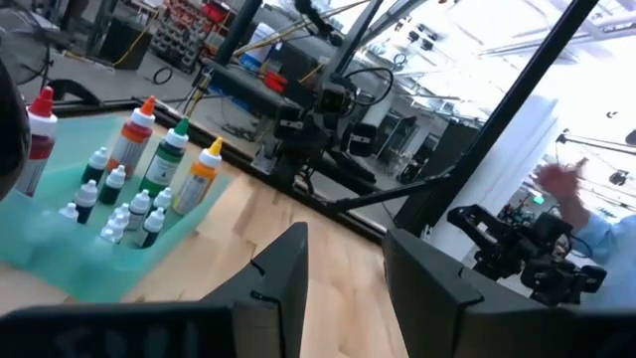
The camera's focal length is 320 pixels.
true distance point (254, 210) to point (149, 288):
20.8 cm
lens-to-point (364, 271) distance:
48.1 cm
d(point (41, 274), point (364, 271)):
37.4 cm
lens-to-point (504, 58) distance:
325.7 cm
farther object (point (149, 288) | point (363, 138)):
point (363, 138)
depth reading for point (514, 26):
316.6 cm
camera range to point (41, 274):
22.2 cm
